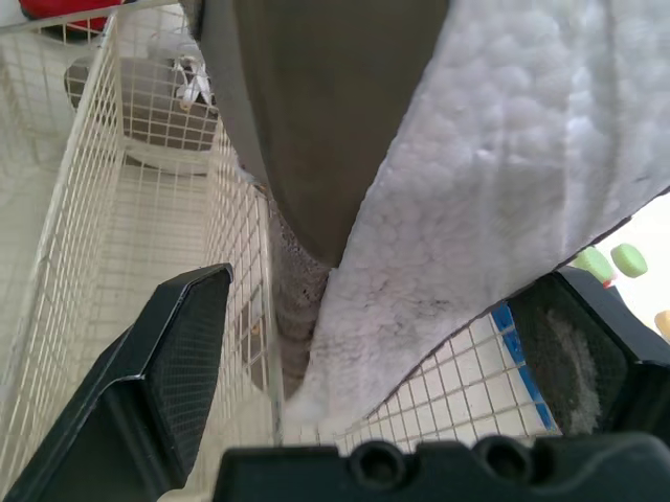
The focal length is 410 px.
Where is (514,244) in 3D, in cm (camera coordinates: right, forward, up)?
(3.2, 7.2, 0.2)

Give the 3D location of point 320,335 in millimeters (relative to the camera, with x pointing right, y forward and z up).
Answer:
(-3, 94, -18)

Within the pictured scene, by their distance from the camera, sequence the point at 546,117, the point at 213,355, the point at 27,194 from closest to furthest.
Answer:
the point at 546,117, the point at 213,355, the point at 27,194

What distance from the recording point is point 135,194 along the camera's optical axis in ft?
1.18

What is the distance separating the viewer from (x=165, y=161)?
1.254ft

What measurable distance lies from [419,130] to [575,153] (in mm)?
24

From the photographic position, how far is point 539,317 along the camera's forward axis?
7.8cm

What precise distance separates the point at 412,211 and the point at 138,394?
5.0cm

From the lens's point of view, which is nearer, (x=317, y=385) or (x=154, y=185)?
(x=317, y=385)

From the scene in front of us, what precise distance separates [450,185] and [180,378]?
0.183 ft

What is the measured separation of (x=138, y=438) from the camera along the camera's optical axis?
0.208ft

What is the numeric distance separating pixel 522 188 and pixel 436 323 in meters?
0.04

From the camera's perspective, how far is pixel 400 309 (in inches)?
3.41

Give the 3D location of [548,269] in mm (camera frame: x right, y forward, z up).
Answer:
(40, 75, -2)

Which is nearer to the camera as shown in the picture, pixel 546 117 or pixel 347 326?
pixel 546 117

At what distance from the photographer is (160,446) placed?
0.218 feet

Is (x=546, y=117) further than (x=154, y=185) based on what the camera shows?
No

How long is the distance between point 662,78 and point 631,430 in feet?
0.18

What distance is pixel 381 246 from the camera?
70 millimetres

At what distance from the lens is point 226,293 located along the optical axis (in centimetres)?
9.8

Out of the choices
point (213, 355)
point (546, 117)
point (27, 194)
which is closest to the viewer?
point (546, 117)

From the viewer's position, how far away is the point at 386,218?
65 mm
